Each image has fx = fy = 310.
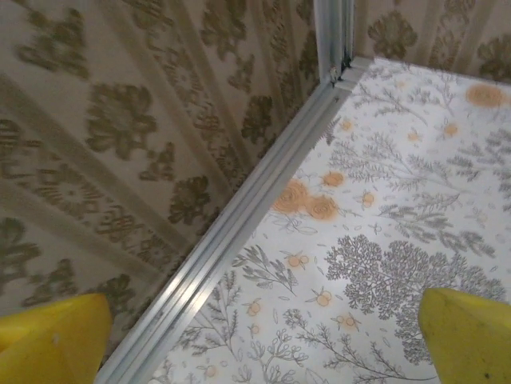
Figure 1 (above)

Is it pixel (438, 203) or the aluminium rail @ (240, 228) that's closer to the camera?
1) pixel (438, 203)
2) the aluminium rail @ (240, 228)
1) pixel (438, 203)
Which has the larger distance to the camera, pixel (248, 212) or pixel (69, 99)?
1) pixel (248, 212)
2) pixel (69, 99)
1) pixel (248, 212)
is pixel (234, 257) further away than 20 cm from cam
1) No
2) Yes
2) Yes
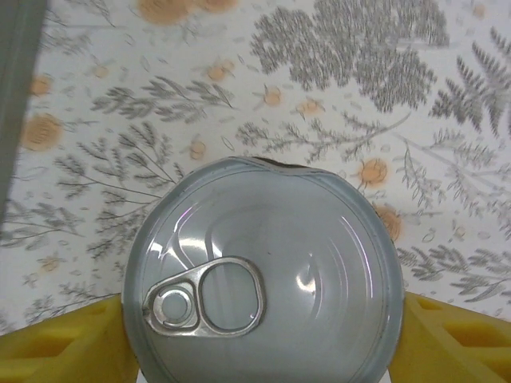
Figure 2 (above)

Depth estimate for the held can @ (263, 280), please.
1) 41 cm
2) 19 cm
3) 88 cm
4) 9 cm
4) 9 cm
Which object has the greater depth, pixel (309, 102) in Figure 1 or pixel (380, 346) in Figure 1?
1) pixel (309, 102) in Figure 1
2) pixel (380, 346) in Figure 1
1) pixel (309, 102) in Figure 1
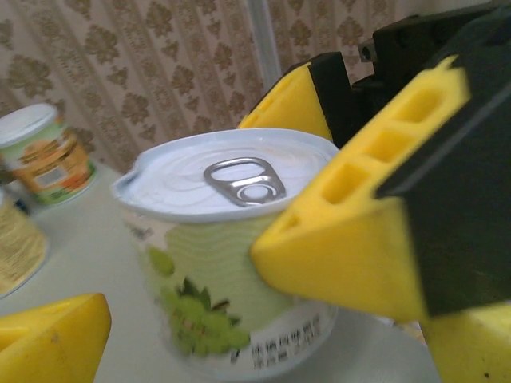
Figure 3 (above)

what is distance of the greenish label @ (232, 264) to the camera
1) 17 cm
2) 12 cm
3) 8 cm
3) 8 cm
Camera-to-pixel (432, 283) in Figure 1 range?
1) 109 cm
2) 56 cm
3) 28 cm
3) 28 cm
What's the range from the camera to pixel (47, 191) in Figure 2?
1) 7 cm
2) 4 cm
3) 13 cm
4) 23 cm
4) 23 cm
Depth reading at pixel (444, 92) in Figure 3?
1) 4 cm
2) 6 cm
2) 6 cm
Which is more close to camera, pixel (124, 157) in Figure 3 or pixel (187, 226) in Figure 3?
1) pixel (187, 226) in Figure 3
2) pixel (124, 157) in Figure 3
1) pixel (187, 226) in Figure 3
